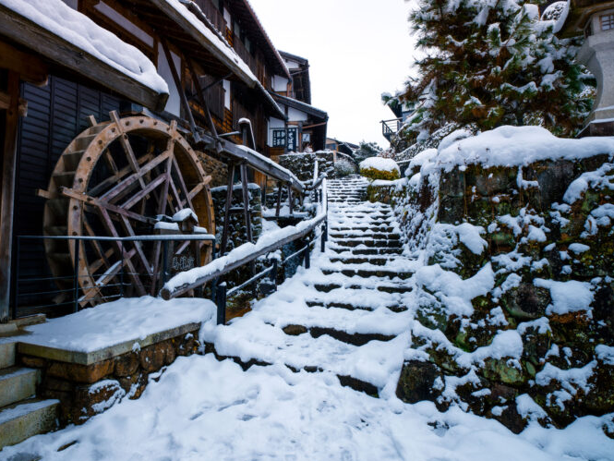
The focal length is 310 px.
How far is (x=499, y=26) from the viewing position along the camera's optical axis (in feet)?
13.9

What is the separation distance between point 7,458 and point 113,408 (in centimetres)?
61

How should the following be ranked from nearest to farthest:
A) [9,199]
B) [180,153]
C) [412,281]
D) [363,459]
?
[363,459] → [9,199] → [412,281] → [180,153]

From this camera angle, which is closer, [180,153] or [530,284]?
[530,284]

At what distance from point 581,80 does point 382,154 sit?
16.4 metres

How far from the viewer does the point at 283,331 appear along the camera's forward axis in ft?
12.0

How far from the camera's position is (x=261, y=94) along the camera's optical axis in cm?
1380

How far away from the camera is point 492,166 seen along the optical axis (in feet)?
9.65

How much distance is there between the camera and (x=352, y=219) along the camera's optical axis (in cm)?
806

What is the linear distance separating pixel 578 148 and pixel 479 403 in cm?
238

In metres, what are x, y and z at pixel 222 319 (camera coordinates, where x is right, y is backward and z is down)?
(-0.95, -3.48, 0.99)

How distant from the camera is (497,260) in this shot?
2825mm

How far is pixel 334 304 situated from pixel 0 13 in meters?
4.07

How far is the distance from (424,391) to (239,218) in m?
7.28

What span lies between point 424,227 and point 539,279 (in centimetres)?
225

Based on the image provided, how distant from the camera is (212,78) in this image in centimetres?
999

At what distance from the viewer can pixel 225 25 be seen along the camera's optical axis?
38.5ft

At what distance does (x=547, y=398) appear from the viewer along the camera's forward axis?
2371mm

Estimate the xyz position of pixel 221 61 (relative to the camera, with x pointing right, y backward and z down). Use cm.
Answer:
(-172, -617, -340)

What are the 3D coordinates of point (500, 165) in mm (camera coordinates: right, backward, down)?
(1848, -2911, -616)

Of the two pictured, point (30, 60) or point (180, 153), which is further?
point (180, 153)

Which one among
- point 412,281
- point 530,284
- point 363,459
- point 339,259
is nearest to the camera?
point 363,459
